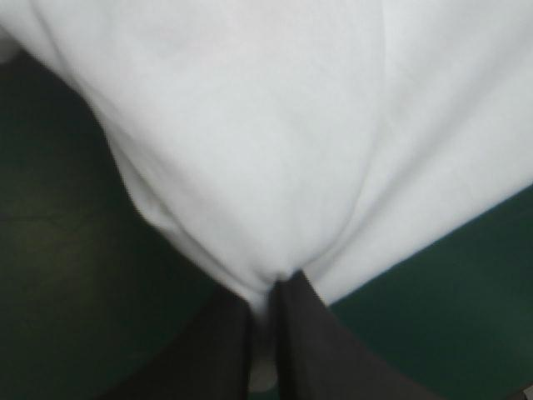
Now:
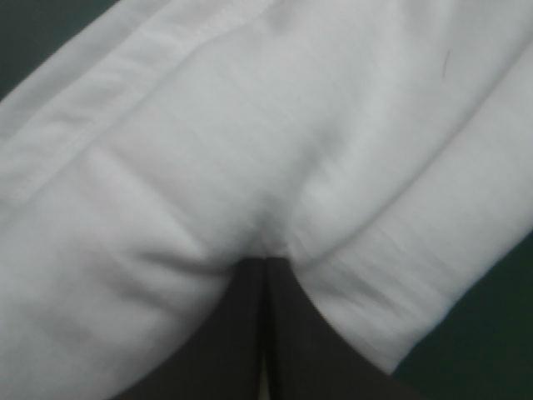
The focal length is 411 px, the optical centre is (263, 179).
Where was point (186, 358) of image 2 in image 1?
on the gripper
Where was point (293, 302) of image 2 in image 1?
on the gripper
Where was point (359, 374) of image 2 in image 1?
on the gripper
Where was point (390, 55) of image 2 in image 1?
out of view
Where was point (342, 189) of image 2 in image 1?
out of view
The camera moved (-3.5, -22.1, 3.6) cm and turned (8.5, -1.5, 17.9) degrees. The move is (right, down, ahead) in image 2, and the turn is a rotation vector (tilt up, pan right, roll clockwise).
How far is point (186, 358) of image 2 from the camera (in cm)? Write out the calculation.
Match in image 1: it moves with the camera, so can't triangulate
Depth by eye ~ 7.0 cm
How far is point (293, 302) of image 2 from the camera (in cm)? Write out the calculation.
Match in image 1: it moves with the camera, so can't triangulate
Depth by eye ~ 9.0 cm
